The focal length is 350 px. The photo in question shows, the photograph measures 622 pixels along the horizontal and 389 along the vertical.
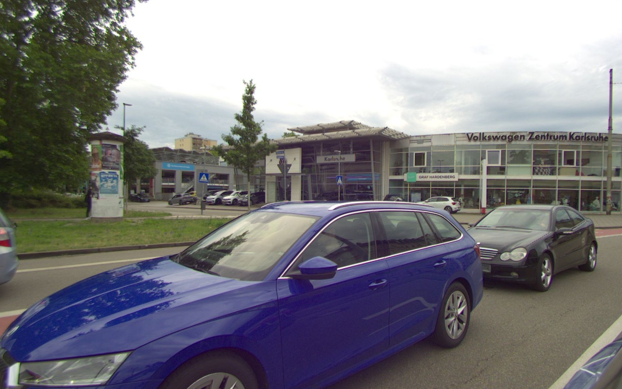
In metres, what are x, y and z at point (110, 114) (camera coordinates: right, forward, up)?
(-15.20, 26.54, 5.86)

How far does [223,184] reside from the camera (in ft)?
258

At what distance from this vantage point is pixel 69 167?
74.0ft

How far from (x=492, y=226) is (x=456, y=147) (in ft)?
94.8

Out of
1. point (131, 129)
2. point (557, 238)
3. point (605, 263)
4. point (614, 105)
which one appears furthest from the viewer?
point (614, 105)

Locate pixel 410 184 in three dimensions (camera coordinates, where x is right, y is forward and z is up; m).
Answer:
(11.17, 39.49, 1.05)

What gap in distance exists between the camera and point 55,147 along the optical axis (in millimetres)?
23341

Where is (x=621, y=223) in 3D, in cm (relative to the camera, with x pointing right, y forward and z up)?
(1931, 2191, -173)

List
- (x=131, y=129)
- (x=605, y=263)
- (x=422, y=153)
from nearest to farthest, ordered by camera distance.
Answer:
(x=605, y=263), (x=131, y=129), (x=422, y=153)

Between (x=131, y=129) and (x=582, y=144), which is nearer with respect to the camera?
(x=131, y=129)

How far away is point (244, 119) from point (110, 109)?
15.5 metres

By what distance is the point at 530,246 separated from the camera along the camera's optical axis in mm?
5734

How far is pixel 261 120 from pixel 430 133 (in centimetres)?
2247

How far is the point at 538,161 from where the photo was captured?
32.4 m

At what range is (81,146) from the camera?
2462cm

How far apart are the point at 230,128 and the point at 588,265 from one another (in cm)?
1435

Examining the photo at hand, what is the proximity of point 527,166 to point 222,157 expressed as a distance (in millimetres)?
28498

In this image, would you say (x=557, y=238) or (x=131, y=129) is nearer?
(x=557, y=238)

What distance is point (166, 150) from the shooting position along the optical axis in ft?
231

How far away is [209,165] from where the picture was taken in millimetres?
75346

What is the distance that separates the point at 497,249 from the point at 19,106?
1015 inches

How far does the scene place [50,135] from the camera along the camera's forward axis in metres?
25.9
